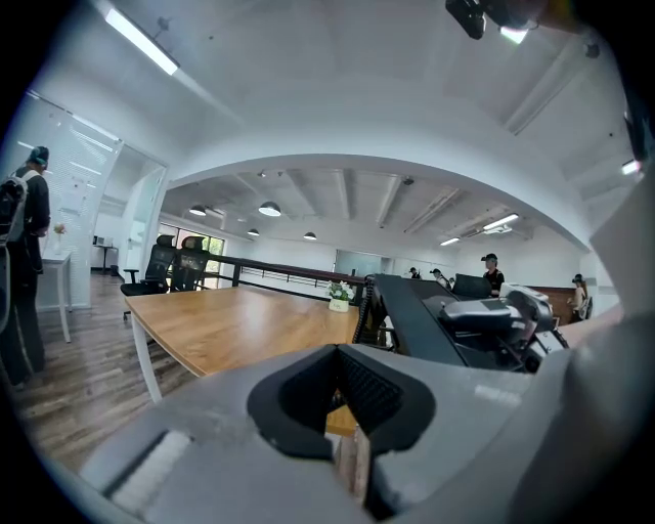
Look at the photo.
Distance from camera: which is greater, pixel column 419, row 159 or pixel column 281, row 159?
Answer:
Looks like pixel column 281, row 159.
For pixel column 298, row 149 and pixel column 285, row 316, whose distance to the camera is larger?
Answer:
Pixel column 298, row 149 is further.
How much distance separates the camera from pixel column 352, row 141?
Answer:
It's about 1.36 m away.
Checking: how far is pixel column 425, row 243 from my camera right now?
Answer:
That's 4.95 m.
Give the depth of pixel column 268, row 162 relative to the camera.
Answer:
That's 1.63 m.
